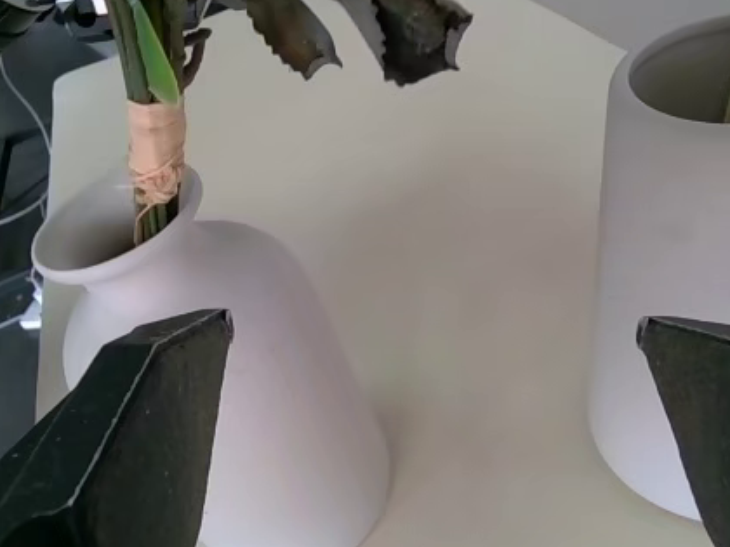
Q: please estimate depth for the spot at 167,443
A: 0.077 meters
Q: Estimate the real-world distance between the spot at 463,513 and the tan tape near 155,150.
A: 0.162 meters
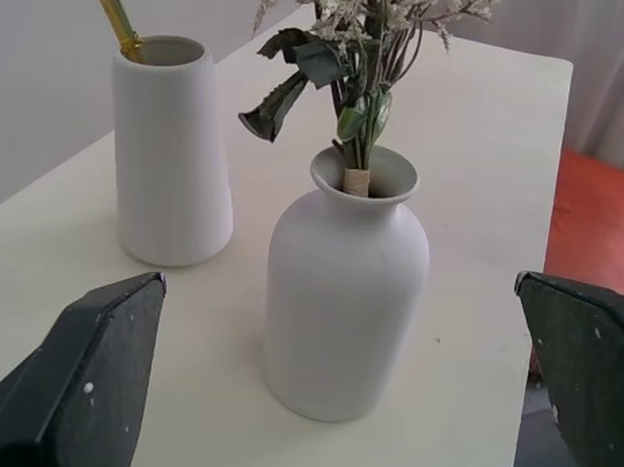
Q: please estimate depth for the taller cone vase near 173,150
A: 0.317 meters
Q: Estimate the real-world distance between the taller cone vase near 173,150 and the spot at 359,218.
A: 0.143 meters
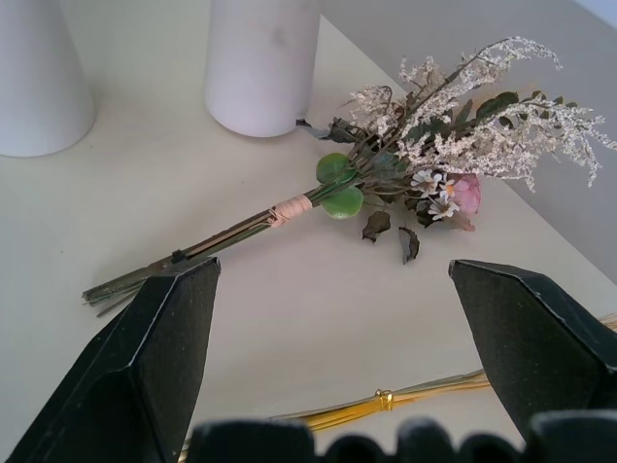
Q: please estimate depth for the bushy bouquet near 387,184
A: 0.260 meters
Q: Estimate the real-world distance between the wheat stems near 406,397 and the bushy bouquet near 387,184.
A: 0.132 meters
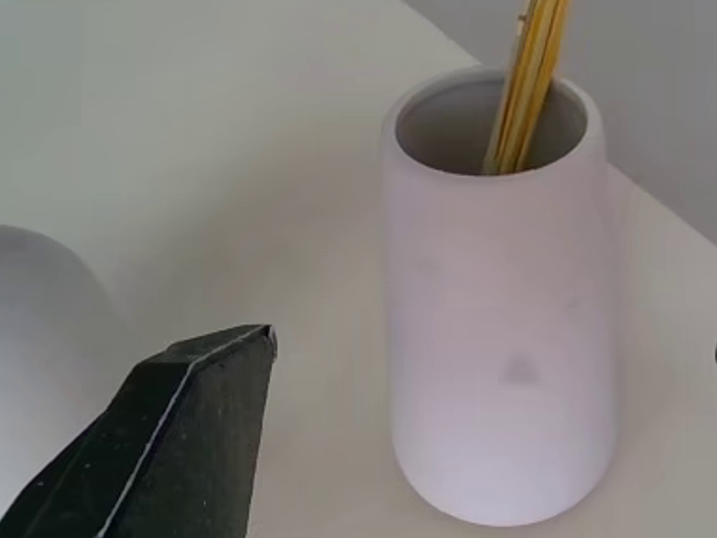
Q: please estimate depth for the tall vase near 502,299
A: 0.194 meters
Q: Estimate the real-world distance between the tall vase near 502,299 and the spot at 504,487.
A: 0.078 meters
